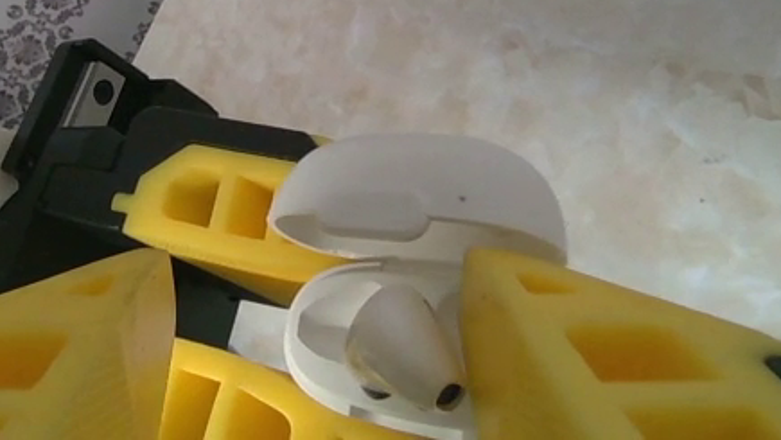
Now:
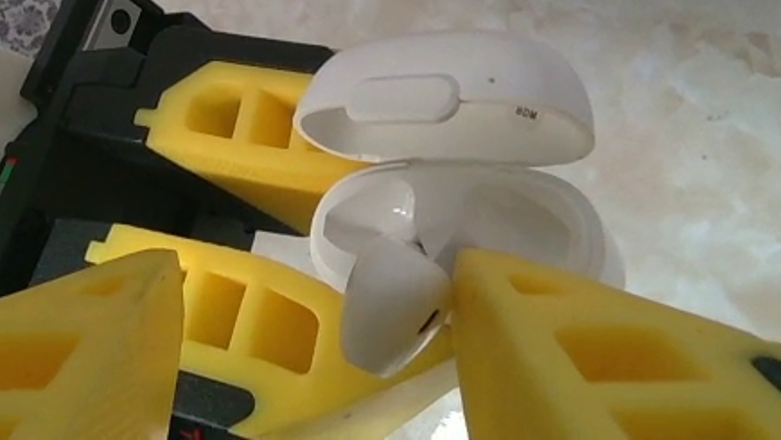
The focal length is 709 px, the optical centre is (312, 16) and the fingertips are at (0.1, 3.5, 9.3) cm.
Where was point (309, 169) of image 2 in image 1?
[286, 260]
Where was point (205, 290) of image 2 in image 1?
[180, 389]
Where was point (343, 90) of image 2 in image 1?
[315, 198]
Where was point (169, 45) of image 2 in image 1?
[148, 128]
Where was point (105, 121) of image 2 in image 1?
[82, 205]
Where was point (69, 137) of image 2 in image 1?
[47, 218]
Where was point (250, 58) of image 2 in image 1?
[229, 142]
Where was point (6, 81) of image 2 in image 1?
out of view
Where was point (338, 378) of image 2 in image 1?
out of view
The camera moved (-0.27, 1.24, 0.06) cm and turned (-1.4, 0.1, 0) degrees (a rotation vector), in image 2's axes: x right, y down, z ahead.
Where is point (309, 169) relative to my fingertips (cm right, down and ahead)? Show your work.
In image 1: (286, 260)
Lens distortion: small
Without the rotation = (286, 260) rotated by (1.4, -0.1, 0) degrees = (285, 241)
Parallax in y = 241 - 169 = 72 px
Pixels from centre = 241 - 16 = 225 px
Depth = (focal length · move down - pixels from centre · move ahead) / parallax = (709 · 1.24 - 225 · 0.06) / 72 = (879.16 - 13.5) / 72 = 865.66 / 72 = 12.0 cm
Right of the camera = (x - centre x) · depth / focal length = (309 - 312) · 12.0 / 709 = -0.1 cm
Down from the camera = (y - centre y) · depth / focal length = (169 - 16) · 12.0 / 709 = 2.6 cm
Offset = (right, down, depth) - fingertips = (-0.1, 2.6, 12.0) - (0.1, 3.5, 9.3) = (-0.2, -0.9, 2.7) cm
Would closing now pinch that exact spot? no
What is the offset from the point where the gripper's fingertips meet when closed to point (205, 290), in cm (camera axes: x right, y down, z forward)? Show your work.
In image 1: (180, 389)
Lens distortion: small
Without the rotation = (180, 389) rotated by (1.4, -0.1, 0) degrees = (180, 367)
Parallax in y = 367 - 290 = 77 px
Pixels from centre = 367 - 16 = 351 px
Depth = (focal length · move down - pixels from centre · move ahead) / parallax = (709 · 1.24 - 351 · 0.06) / 77 = (879.16 - 21.06) / 77 = 858.1 / 77 = 11.1 cm
Right of the camera = (x - centre x) · depth / focal length = (205 - 312) · 11.1 / 709 = -1.7 cm
Down from the camera = (y - centre y) · depth / focal length = (290 - 16) · 11.1 / 709 = 4.3 cm
Offset = (right, down, depth) - fingertips = (-1.7, 4.3, 11.1) - (0.1, 3.5, 9.3) = (-1.8, 0.8, 1.8) cm
Would closing now pinch that exact spot? maybe
